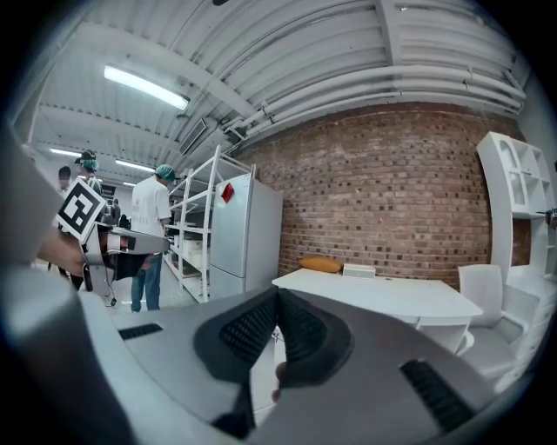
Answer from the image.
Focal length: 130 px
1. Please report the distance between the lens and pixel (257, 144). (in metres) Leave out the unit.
2.01
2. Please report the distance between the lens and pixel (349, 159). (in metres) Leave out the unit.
1.18
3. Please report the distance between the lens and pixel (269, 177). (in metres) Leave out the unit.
1.74
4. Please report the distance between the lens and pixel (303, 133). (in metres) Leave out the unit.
1.53
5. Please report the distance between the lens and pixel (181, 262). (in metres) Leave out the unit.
1.79
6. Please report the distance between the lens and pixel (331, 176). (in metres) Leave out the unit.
1.27
